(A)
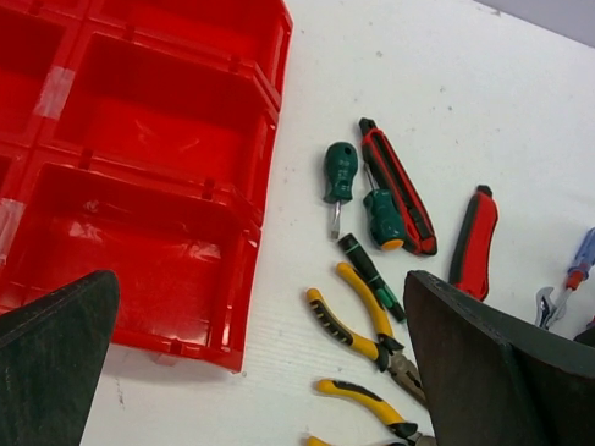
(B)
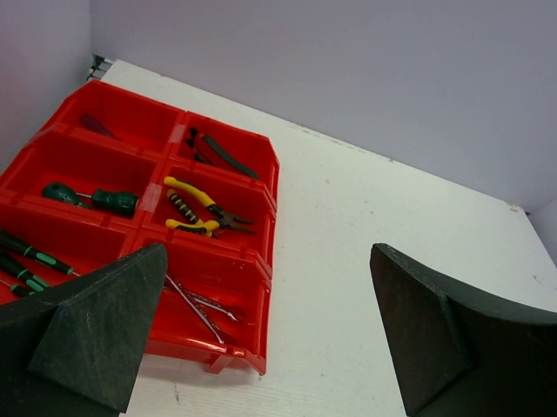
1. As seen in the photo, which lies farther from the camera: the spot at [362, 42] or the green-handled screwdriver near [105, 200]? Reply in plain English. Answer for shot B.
The more distant is the spot at [362, 42].
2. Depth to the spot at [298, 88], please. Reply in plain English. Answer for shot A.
Roughly 20.2 inches.
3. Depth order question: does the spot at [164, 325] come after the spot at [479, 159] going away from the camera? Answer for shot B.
nope
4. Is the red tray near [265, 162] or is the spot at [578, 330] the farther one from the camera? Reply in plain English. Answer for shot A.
It would be the spot at [578, 330].
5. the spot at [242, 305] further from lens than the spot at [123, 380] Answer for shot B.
yep
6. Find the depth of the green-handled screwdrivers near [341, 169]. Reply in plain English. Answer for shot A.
I'd say 18.1 inches.
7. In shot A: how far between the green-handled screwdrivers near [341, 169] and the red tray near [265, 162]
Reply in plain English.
It's about 3.1 inches.
